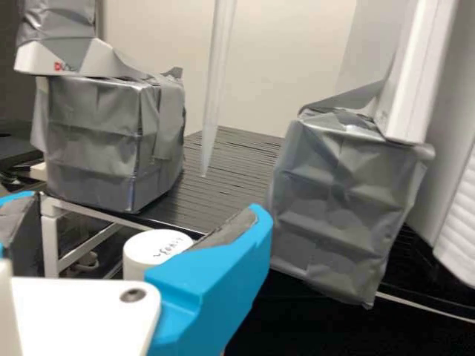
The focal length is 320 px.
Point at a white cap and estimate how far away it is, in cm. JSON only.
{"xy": [157, 253], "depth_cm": 17.8}
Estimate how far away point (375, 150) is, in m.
0.195
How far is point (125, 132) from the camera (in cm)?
26.7
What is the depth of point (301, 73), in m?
0.733
